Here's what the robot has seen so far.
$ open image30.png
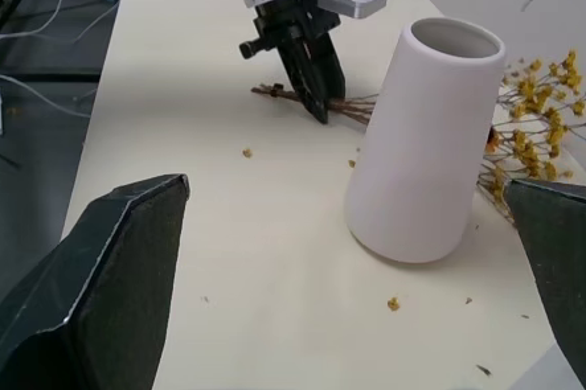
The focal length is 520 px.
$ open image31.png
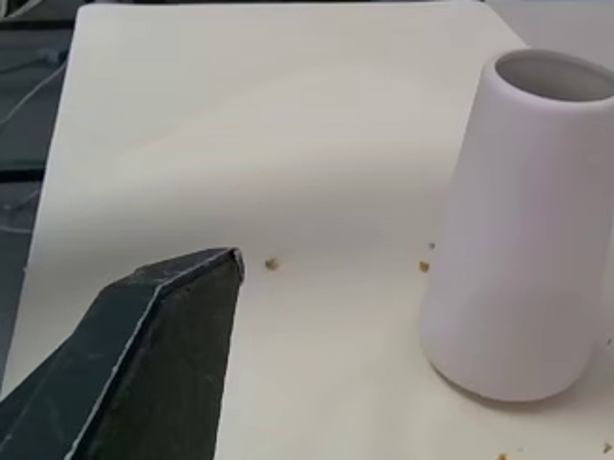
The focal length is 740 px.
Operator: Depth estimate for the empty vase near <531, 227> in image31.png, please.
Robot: I'd estimate 28.2 centimeters.
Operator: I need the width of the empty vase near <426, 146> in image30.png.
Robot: Looks like 6.9 centimeters.
